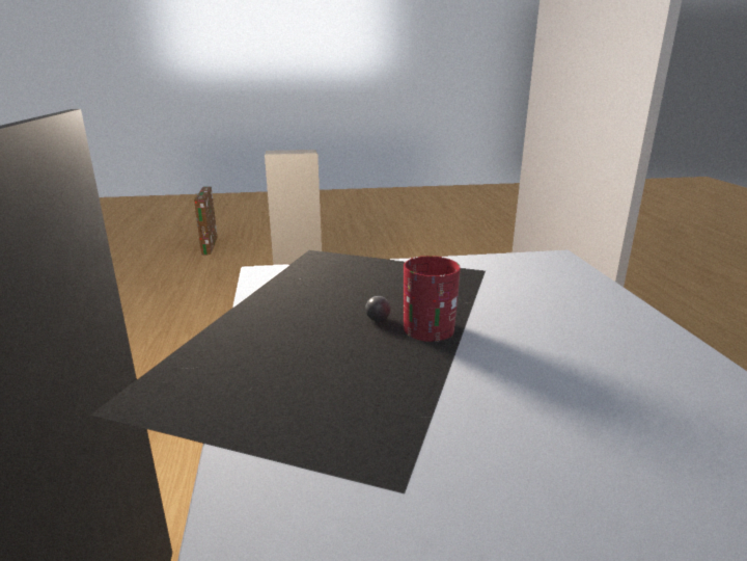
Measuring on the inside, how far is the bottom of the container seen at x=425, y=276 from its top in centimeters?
11.0
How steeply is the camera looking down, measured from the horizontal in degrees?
23
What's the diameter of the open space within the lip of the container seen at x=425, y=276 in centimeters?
8.4
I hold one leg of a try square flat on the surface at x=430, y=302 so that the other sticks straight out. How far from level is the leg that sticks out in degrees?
1
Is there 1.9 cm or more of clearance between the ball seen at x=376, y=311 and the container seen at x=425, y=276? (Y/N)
Y
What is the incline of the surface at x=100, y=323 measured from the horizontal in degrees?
90
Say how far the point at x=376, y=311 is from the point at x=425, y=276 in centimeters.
12.4
